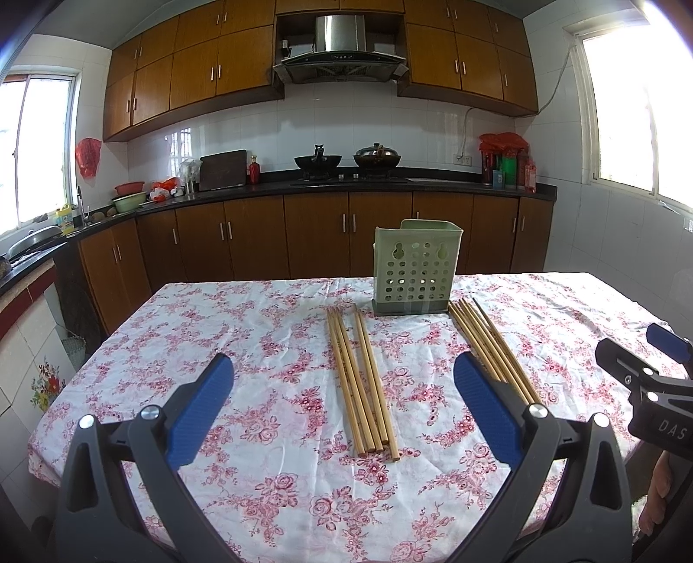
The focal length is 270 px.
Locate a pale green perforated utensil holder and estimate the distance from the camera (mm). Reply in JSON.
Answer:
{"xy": [414, 269], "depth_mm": 384}

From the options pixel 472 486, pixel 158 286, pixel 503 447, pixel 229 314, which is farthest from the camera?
pixel 158 286

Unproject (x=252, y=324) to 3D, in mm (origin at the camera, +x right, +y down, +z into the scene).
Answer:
(-144, 65, 393)

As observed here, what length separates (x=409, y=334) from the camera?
1.202 feet

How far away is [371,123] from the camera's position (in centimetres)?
175.6

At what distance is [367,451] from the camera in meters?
0.199

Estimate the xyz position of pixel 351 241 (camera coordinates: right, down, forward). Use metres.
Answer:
(0.040, -0.243, 1.553)

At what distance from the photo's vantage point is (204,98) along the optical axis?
129.4cm

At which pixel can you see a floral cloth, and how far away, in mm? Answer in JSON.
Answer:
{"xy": [260, 347], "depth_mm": 341}

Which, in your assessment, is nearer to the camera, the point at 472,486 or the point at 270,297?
the point at 472,486

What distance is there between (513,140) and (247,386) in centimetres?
237.5

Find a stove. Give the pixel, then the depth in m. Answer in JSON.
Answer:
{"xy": [348, 179], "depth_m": 1.521}

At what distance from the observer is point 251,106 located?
165.6 cm

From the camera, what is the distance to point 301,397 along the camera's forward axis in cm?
26.3

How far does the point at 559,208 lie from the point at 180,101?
281.7 cm

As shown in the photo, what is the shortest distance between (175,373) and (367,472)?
0.855 feet

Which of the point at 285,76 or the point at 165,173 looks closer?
the point at 285,76

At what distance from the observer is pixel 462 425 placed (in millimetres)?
217

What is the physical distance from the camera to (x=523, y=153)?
159.5 centimetres

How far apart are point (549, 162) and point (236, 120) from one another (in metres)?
2.452
